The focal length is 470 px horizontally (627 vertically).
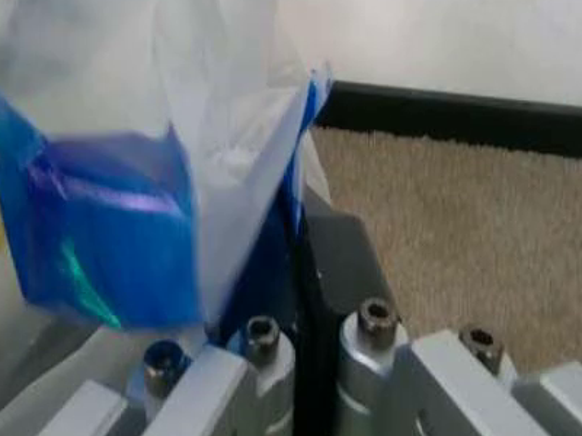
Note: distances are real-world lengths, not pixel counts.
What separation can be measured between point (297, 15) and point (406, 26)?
0.117 metres

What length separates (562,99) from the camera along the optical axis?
1.860ft

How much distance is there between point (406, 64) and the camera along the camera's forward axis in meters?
0.547

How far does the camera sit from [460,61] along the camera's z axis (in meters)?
0.542

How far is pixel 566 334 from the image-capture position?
1.602 ft

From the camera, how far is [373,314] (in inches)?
3.70

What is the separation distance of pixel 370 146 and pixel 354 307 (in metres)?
0.498

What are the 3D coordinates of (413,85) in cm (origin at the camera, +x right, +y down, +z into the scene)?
(14.0, -11.6, 56.3)

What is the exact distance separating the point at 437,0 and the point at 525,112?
15.4 cm

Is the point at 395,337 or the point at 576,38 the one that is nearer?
the point at 395,337

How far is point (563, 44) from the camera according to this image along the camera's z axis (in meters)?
0.529

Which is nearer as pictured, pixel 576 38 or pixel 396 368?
pixel 396 368

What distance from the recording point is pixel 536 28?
519mm

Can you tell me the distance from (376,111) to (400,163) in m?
0.055

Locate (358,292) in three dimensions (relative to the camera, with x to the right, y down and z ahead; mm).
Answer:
(13, 12, 100)

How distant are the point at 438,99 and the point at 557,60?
122 mm

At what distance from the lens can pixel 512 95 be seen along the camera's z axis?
22.25 inches

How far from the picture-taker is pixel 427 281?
0.502m

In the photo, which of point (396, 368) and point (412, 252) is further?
point (412, 252)

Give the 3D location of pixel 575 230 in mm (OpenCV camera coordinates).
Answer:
(306, 10, 551)

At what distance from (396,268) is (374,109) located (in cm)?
15.2
